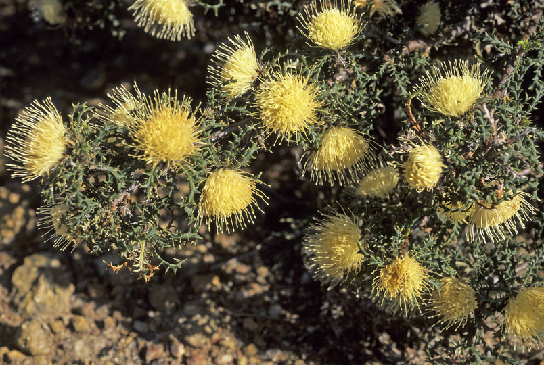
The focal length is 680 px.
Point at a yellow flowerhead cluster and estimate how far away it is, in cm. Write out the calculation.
Pixel: (36, 140)
Edges: (26, 180), (48, 97)
Size in the image = sqrt((48 - 26)**2 + (180 - 97)**2) = 86 px
True size ~ 4.1 cm
Depth = focal length * true size / size in the image = 680 * 4.1 / 86 = 32.4 cm
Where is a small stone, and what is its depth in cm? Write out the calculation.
Pixel: (34, 338)
Edges: (21, 326), (49, 352)
Size in the image = sqrt((49 - 21)**2 + (352 - 326)**2) = 38 px
True size ~ 2.6 cm
Depth = focal length * true size / size in the image = 680 * 2.6 / 38 = 46.5 cm
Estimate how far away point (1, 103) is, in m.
0.589
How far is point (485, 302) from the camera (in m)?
0.368
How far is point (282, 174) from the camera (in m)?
0.531
